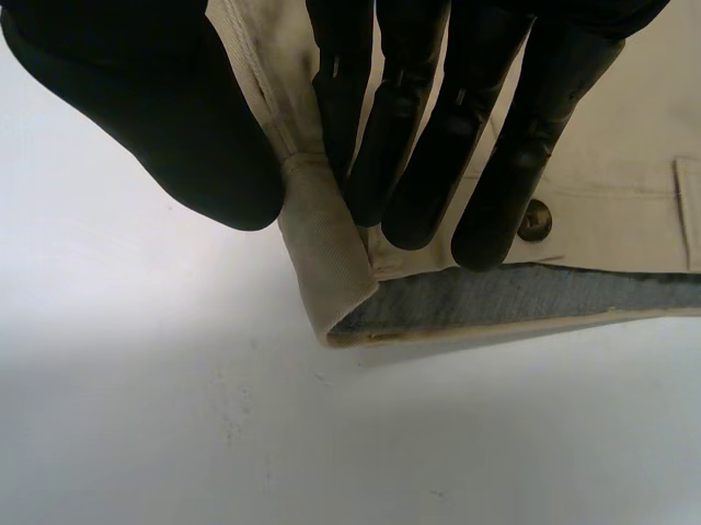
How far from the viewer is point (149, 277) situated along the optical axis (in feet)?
0.583

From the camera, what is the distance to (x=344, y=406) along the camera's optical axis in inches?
6.87

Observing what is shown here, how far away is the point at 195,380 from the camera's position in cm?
17.0

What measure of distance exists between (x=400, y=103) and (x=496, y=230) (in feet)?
0.157

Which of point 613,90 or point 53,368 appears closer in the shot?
point 53,368

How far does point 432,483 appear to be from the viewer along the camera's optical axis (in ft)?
0.560

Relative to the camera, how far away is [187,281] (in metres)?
0.179

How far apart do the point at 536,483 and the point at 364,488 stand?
0.071m

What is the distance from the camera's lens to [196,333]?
0.175 m

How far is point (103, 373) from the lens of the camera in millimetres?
168

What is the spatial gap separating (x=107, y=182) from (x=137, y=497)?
128mm

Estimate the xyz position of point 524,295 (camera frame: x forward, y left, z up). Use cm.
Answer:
(19.2, -7.9, -1.6)

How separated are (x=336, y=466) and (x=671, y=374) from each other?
158mm

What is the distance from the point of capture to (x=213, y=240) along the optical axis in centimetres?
18.4

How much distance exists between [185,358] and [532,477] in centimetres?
14.9

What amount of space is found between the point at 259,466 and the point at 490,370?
0.338 feet

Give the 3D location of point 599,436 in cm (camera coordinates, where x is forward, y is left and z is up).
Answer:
(18.3, -10.8, -7.6)

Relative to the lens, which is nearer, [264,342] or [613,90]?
[264,342]

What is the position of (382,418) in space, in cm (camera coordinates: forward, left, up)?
(17.5, -1.5, -6.5)

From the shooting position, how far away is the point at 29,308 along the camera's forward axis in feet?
0.561
